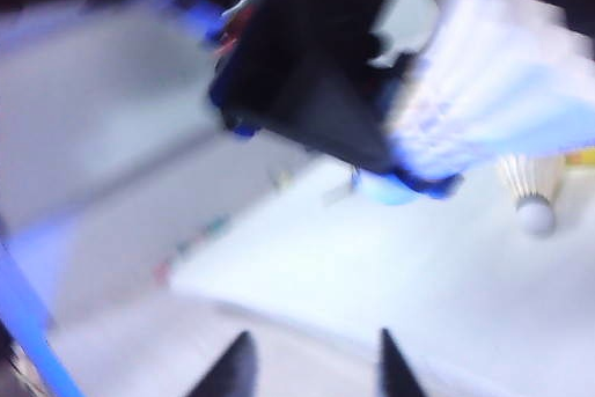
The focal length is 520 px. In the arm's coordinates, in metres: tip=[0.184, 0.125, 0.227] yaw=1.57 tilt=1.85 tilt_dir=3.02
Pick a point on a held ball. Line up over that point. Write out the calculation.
Held ball: pixel (501, 110)
Where the gripper would land: below the image
Offset right in the image ≈ 0.052 m
Offset up in the image ≈ 0.057 m
Image right, in the arm's axes = (cos(yaw), sin(yaw)) = (cos(1.57), sin(1.57)) = (0.001, 1.000)
Image up, in the arm's axes = (-sin(yaw), cos(yaw)) = (-1.000, 0.001)
Move = offset right × image right + offset up × image up = 0.052 × (0.001, 1.000) + 0.057 × (-1.000, 0.001) = (-0.057, 0.052) m
Target = tip + move = (0.184, 0.125) + (-0.057, 0.052) = (0.127, 0.177) m
Length of the move = √((-0.057)² + 0.052²) = 0.077 m
Already lined up (within 0.02 m)? 0.077 ≥ 0.02, so no
